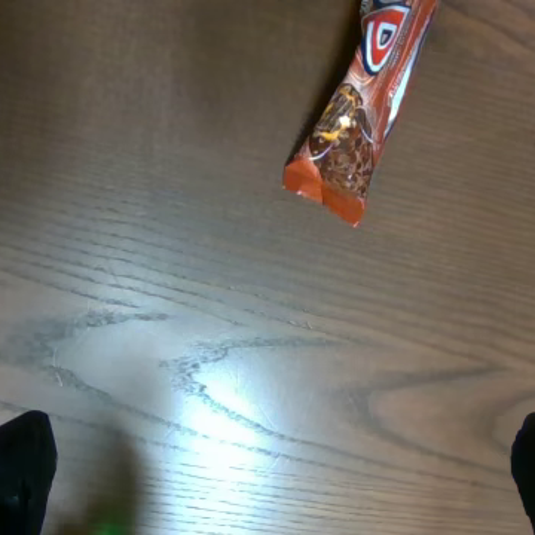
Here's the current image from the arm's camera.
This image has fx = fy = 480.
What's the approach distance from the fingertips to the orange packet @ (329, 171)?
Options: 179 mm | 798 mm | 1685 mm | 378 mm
179 mm
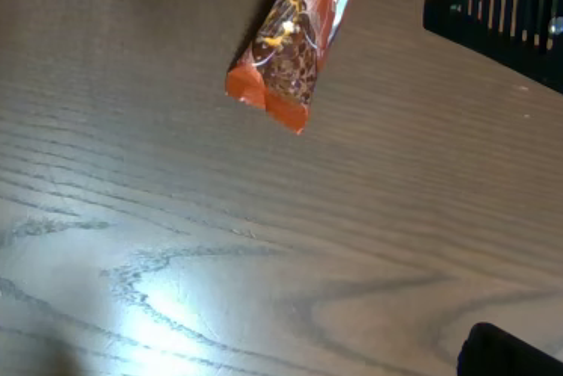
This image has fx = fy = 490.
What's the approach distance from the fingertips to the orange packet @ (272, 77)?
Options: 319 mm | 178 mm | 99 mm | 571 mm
178 mm
